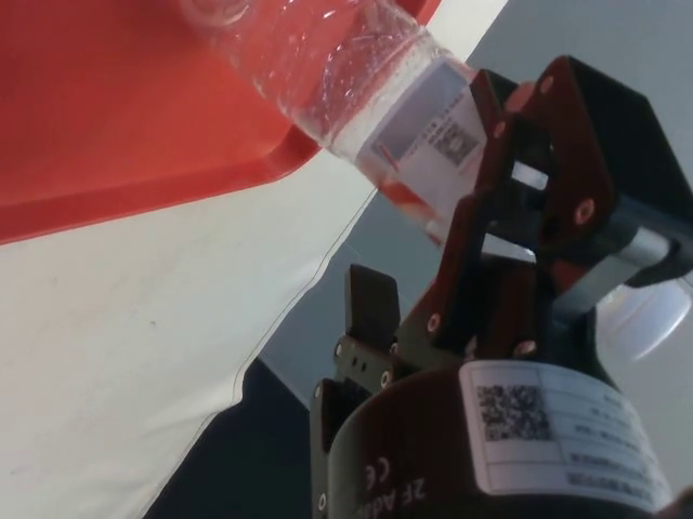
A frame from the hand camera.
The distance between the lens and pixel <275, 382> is 157.7 cm.
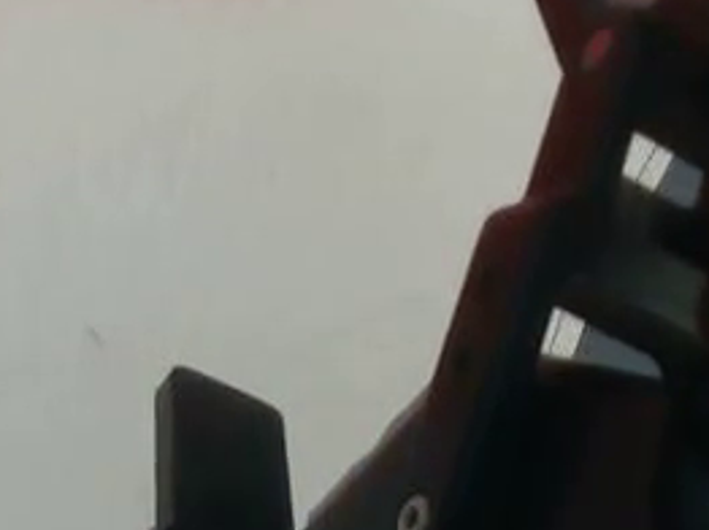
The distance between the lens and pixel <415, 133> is 65.2 cm.
